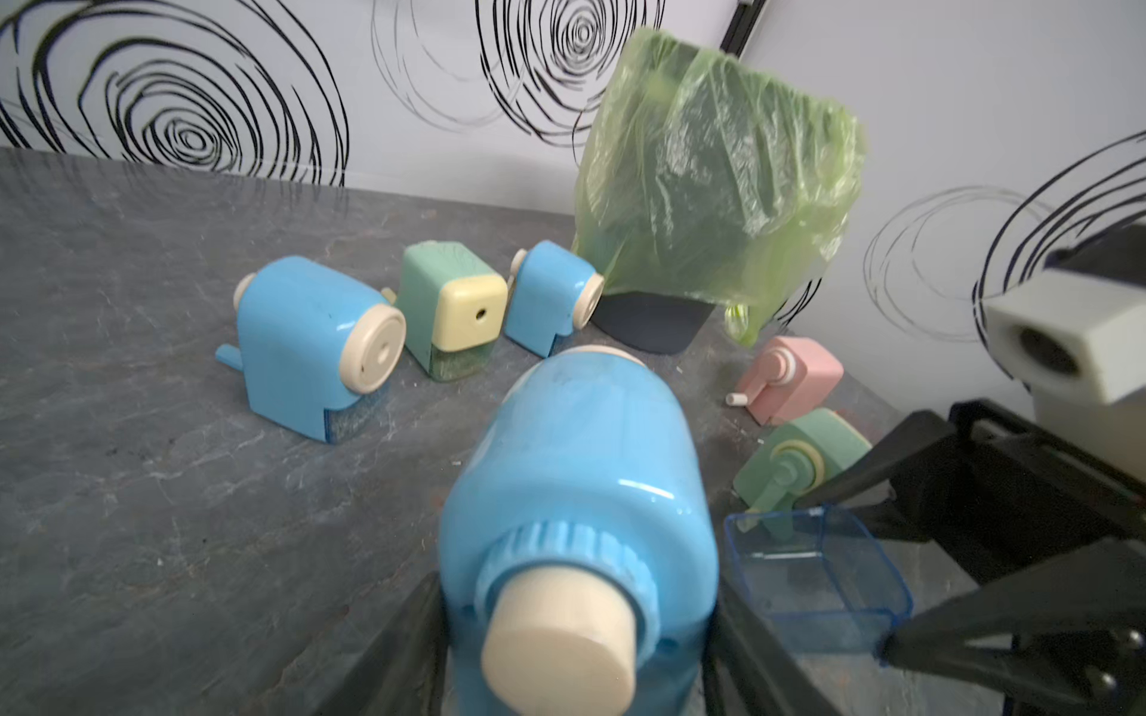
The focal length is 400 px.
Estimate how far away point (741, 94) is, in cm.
28.6
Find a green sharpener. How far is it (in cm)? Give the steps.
Pixel: (800, 458)
Edges: (741, 498), (847, 422)
Size in the image = √((847 - 741)² + (498 - 422)²) = 130 px
Physical size ≈ 9.4 cm
Depth = focal length × physical size / size in the image = 400 × 9.4 / 130 = 28.9 cm
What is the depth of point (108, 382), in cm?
22.1
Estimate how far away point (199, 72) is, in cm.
40.1
